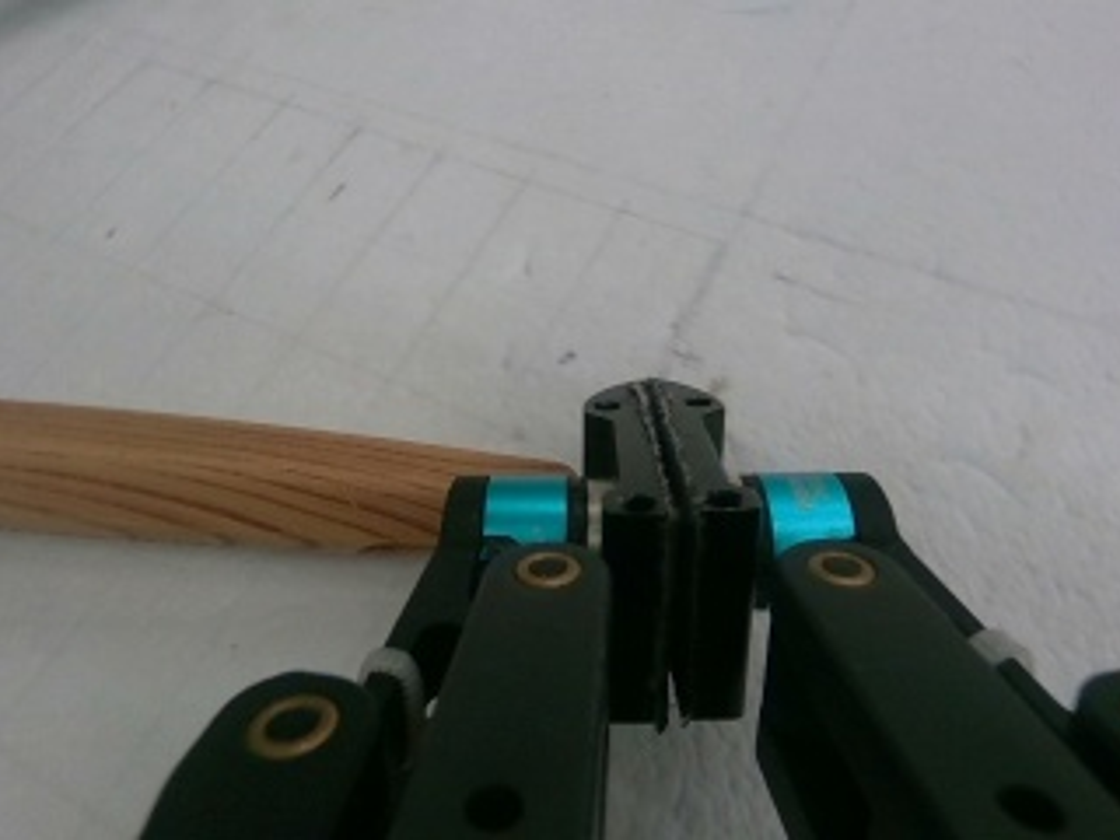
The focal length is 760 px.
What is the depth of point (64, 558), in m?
0.114
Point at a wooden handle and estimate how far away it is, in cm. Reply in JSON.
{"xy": [141, 474], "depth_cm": 10.6}
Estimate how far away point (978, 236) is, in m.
0.130
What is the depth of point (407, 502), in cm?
9.3
